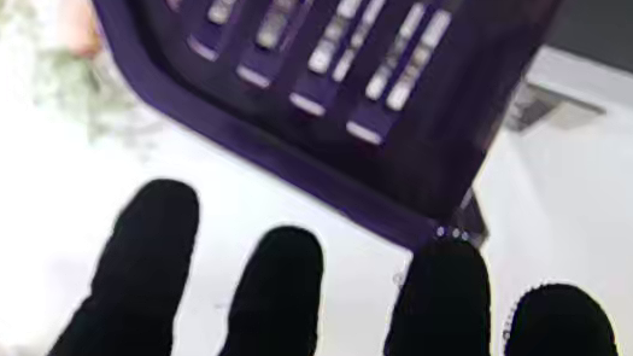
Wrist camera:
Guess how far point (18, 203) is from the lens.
82.7 cm.

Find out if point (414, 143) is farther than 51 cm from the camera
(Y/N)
N.

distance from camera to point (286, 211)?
72.9 cm.

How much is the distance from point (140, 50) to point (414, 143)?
9.3 cm.

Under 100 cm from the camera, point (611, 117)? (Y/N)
Y.

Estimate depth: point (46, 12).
80.1 cm.

